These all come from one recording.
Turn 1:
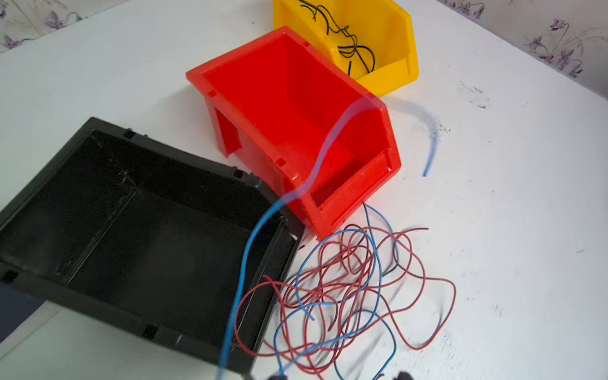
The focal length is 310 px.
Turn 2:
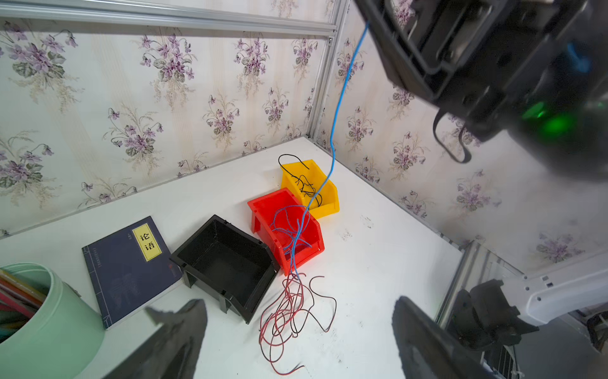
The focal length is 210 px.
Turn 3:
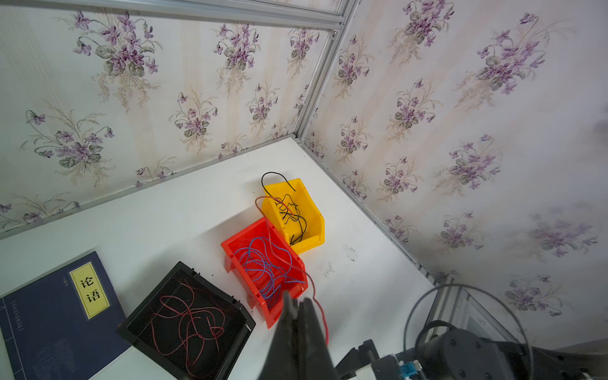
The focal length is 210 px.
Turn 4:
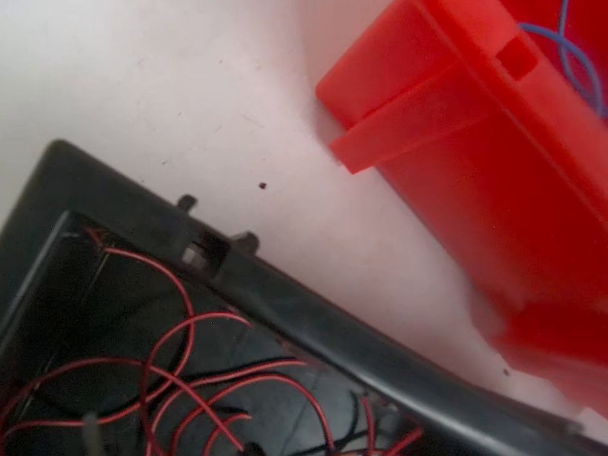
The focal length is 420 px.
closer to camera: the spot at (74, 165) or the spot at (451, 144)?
spot at (74, 165)
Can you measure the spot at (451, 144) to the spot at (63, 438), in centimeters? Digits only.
14.7
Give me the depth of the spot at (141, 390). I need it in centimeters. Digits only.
13.5
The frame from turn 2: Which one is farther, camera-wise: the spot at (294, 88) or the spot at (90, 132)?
spot at (294, 88)
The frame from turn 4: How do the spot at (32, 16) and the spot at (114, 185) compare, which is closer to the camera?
spot at (114, 185)
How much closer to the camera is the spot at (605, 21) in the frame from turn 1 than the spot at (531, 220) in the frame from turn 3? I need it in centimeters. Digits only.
7.8
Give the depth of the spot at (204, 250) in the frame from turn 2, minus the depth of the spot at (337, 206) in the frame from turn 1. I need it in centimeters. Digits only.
20.7
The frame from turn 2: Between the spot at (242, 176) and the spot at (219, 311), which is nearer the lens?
spot at (219, 311)
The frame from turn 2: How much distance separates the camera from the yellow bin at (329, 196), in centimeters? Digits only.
64.6
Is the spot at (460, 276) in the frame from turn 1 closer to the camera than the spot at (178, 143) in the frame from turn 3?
yes
